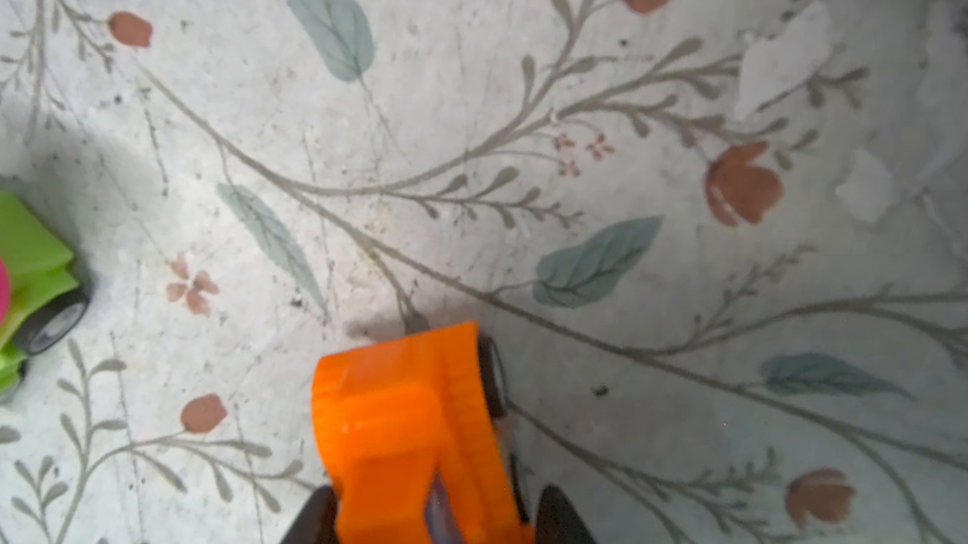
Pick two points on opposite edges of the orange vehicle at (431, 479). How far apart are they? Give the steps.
Actual size ~ 2.7 cm
Opposite edges: (337, 498), (511, 464)
Size in pixels = sqrt((511 - 337)**2 + (498 - 464)**2) = 177 px
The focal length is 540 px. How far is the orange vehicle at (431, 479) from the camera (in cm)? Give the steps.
Distance = focal length * actual size / size in pixels = 540 * 2.7 / 177 = 8.2 cm
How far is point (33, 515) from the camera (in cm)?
12.3
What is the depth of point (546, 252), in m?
0.09
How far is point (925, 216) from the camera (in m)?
0.08
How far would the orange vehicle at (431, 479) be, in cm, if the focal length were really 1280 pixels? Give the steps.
Distance = focal length * actual size / size in pixels = 1280 * 2.7 / 177 = 19.5 cm
